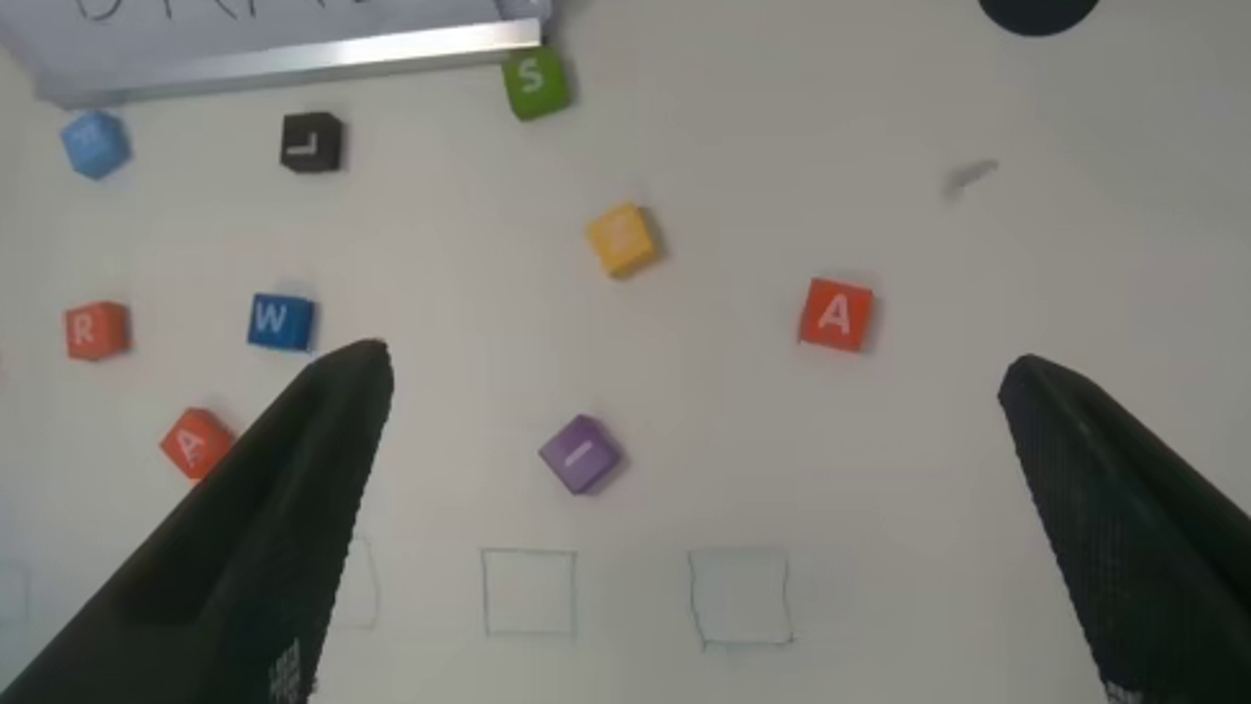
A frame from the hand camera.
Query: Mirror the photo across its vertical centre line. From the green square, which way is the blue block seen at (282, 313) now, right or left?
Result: right
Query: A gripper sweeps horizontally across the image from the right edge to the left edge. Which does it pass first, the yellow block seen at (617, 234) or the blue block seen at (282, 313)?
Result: the yellow block
